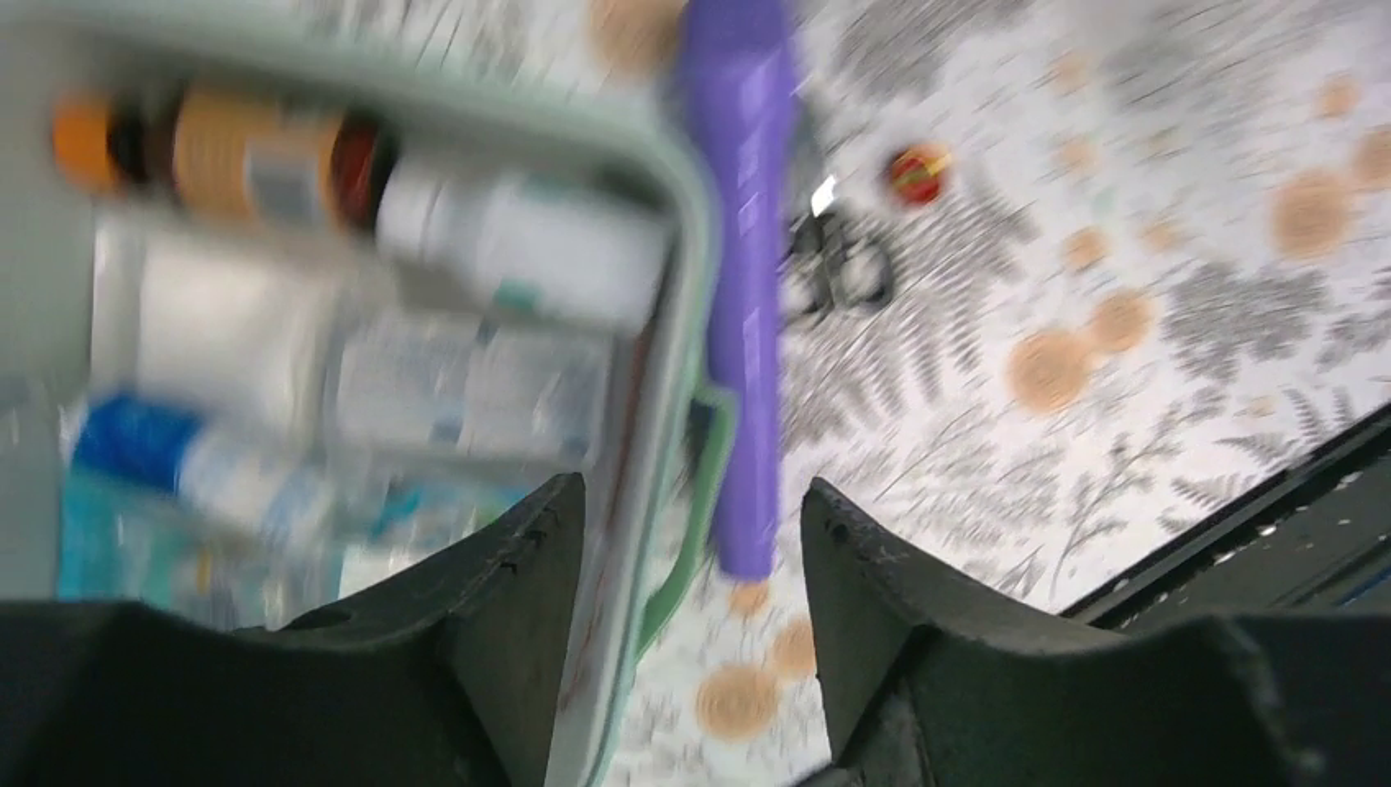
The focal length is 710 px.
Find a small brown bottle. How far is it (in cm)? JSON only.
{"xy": [258, 159], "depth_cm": 23.2}
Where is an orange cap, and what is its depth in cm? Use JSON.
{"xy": [84, 113], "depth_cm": 24.0}
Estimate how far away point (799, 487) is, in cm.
32.2
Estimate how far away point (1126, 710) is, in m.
0.040
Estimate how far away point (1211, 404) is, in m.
0.343
